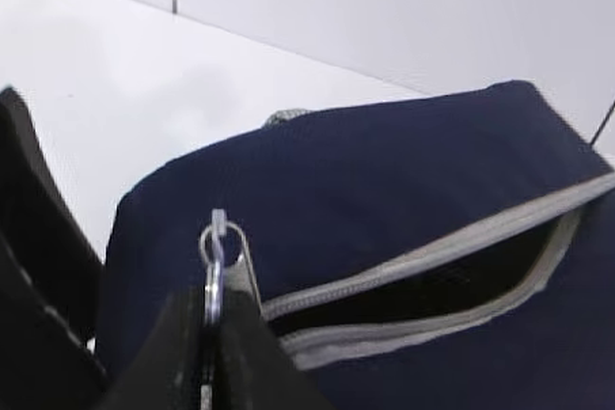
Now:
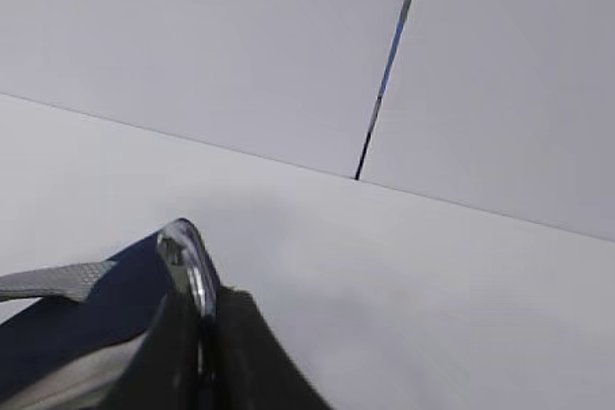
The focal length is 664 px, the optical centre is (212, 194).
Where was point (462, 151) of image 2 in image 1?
out of view
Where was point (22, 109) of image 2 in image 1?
[251, 50]
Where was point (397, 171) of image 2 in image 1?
out of view
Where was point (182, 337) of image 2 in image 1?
on the gripper
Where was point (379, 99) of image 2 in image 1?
out of view
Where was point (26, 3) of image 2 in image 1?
out of view
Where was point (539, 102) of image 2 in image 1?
out of view
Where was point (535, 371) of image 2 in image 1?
out of view
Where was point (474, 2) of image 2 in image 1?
out of view
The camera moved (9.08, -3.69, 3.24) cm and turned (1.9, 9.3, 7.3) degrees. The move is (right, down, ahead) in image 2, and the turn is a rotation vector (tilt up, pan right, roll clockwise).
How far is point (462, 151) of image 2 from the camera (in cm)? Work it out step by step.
Match in image 1: out of view, so can't triangulate
Depth ≈ 50.0 cm
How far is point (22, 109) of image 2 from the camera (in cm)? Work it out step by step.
Match in image 1: (251, 50)
Lens distortion: small
With the camera's turn undone = (251, 50) rotated by (-1.9, -9.3, -7.3) degrees = (126, 75)
Parallax in x = 126 - 22 = 104 px
Pixels from centre = 126 - 212 = -86 px
Depth = (focal length × move right - pixels from centre × move ahead) / parallax = (664 × 9.08 - (-86) × 3.24) / 104 = (6029.12 - (-278.64)) / 104 = 6307.76 / 104 = 60.7 cm
